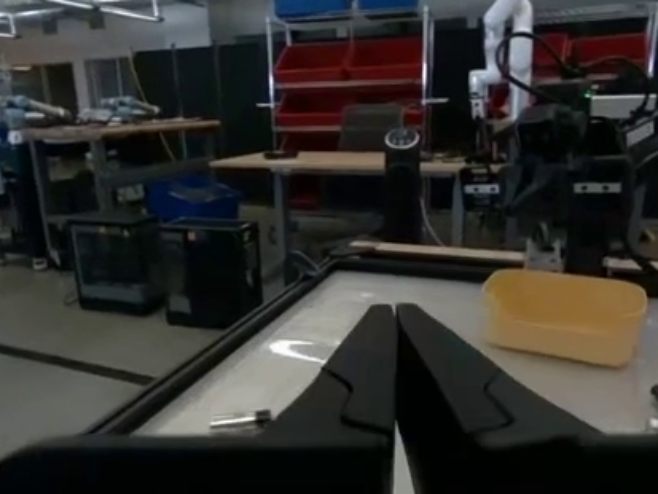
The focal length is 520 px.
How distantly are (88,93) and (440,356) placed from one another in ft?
19.000

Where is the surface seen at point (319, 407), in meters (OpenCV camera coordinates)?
(-0.001, 0.020, 0.064)

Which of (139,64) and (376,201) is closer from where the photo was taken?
(376,201)

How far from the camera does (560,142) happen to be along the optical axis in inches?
22.10

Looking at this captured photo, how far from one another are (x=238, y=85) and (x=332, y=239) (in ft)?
5.307

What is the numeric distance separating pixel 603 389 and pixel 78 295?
10.222ft

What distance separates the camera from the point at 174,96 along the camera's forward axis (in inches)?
181.81

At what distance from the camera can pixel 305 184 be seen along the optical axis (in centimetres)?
379.2

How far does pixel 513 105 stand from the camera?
2.671 meters

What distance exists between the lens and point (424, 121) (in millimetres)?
3675

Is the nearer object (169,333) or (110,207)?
(169,333)

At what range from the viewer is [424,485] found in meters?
0.081

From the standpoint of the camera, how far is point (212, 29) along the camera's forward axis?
15.375 feet

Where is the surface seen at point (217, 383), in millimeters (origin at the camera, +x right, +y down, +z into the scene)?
(-106, 130, 496)

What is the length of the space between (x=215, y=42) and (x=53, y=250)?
2258mm

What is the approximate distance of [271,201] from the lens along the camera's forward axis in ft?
13.131

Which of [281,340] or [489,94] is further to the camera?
[489,94]

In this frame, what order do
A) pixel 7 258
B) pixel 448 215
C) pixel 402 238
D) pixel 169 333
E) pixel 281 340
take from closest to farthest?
pixel 281 340 → pixel 402 238 → pixel 169 333 → pixel 448 215 → pixel 7 258

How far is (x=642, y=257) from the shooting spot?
2.236ft

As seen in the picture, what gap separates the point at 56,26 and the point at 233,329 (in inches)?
223.13

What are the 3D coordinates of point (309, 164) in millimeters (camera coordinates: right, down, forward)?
(-117, -509, 3205)

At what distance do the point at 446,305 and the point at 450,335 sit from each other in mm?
596

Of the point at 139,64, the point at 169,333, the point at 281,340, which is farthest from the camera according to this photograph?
the point at 139,64
